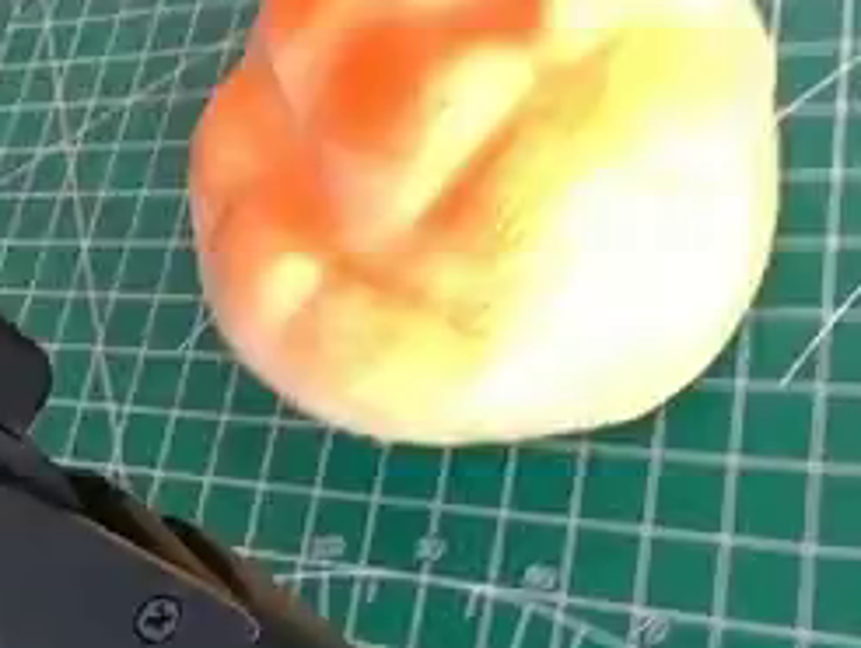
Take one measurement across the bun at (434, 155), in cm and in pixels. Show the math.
Physical span ≈ 7.5 cm
Endpoints: (190, 155), (778, 155)
Span in the image = 778 - 190 = 588 px
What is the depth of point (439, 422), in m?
0.167
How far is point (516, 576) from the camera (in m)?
0.177
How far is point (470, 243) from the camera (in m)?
0.156
